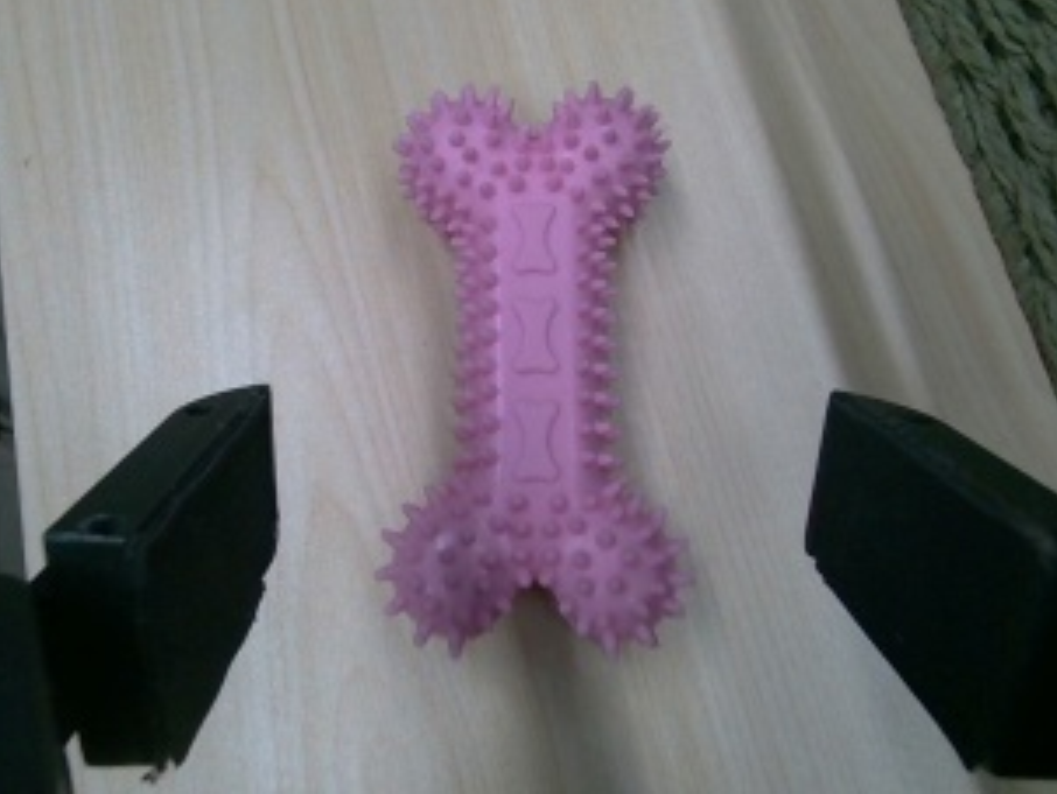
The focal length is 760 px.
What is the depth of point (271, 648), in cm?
16.4
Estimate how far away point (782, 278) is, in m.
0.178
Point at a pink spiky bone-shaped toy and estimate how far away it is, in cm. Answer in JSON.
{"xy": [533, 519], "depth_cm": 14.1}
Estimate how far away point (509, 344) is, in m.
0.149
